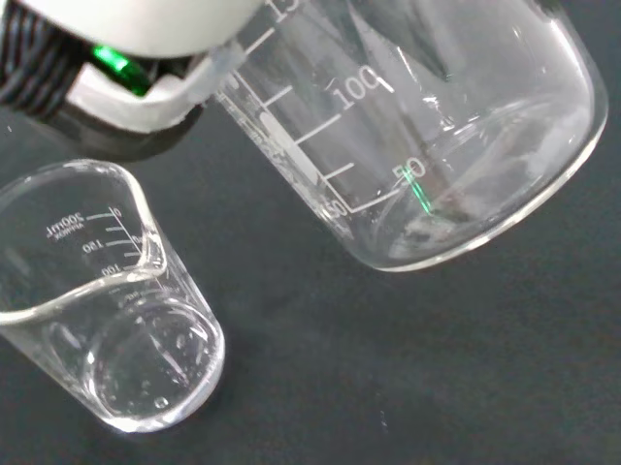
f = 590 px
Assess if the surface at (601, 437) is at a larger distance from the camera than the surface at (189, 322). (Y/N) N
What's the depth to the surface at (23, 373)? About 28.3 cm.
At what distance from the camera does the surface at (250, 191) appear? 33.9 cm.
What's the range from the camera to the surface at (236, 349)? Estimated at 27.1 cm.
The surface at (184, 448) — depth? It's roughly 24.5 cm from the lens.
